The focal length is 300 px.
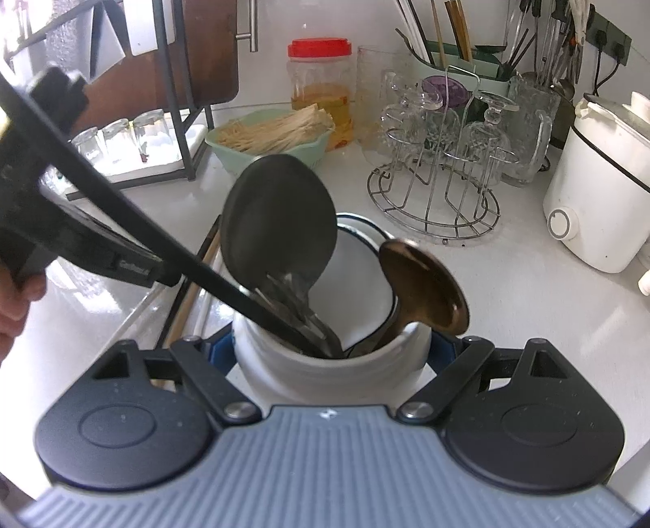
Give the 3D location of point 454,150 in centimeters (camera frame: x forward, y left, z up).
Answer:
(33.7, -15.7, 12.4)

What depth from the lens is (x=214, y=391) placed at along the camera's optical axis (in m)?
0.059

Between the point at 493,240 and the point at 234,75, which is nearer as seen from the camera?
the point at 493,240

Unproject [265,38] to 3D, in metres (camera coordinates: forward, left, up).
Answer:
(0.379, 0.100, 0.333)

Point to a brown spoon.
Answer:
(427, 285)

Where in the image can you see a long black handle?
[121, 211]

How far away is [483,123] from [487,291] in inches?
7.90

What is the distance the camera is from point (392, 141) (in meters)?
0.313

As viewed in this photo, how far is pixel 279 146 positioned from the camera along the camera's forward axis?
1.049 ft

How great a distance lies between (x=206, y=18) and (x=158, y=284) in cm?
37.0

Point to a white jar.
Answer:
(325, 374)

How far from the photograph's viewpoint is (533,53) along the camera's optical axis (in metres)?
0.352

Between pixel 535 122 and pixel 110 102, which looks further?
pixel 110 102

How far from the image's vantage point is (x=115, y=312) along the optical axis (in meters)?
0.225

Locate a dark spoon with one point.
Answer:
(281, 211)

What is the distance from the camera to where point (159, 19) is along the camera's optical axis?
0.720 ft

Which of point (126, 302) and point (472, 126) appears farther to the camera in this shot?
point (472, 126)

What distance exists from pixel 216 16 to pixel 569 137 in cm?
49.8

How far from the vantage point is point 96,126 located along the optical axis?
36.0 centimetres

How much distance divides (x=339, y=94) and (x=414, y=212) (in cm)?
21.2

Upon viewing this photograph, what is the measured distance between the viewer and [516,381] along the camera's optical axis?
0.058 meters
